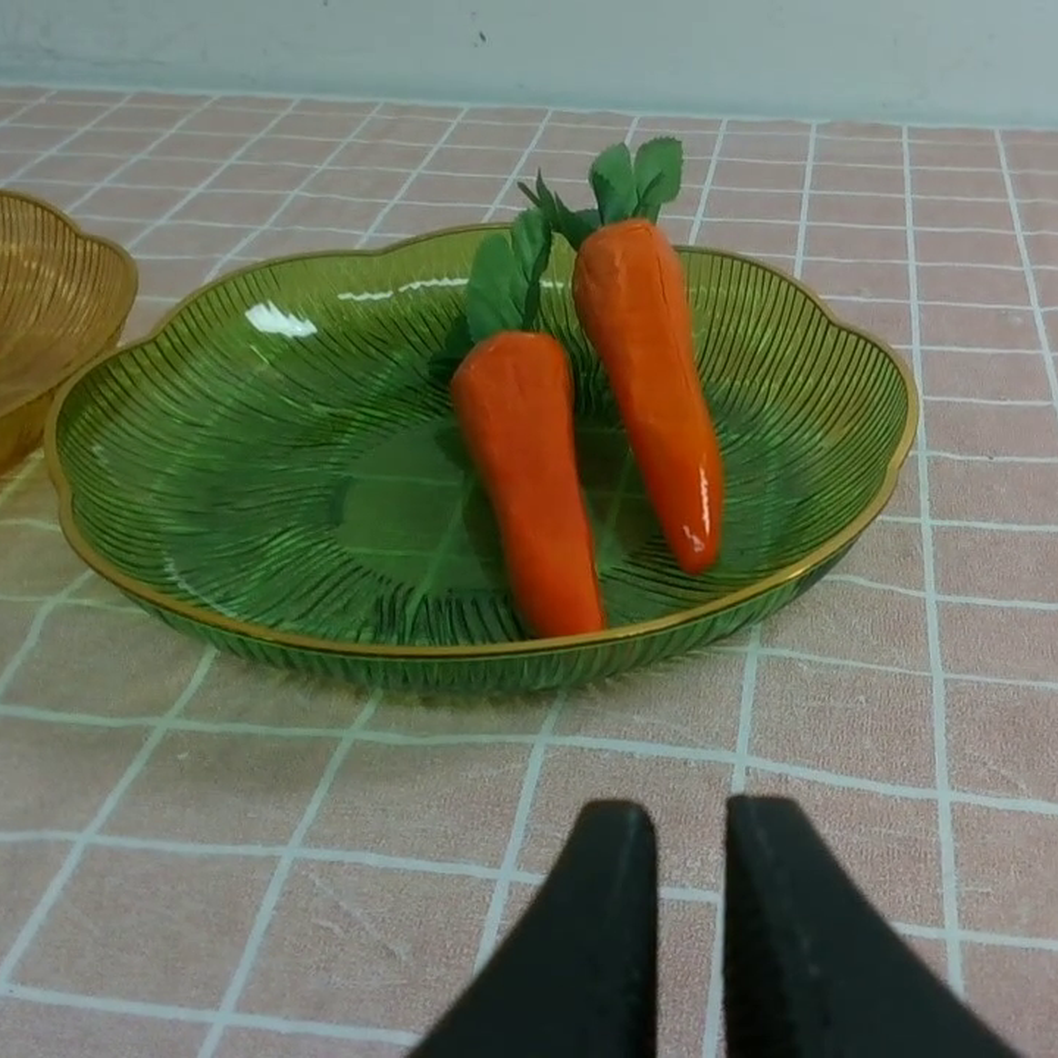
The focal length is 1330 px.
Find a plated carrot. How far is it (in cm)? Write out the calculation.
Pixel: (513, 387)
Opposite edges: (463, 435), (572, 419)
Size in the image = sqrt((572 - 463)^2 + (435 - 419)^2) = 110 px
Actual size ≈ 3.3 cm
Depth = focal length * actual size / size in the image = 1330 * 3.3 / 110 = 39.9 cm
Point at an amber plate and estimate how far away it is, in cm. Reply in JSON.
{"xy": [16, 281], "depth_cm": 50.6}
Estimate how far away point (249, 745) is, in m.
0.329
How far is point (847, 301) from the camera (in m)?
0.532
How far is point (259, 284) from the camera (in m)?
0.458
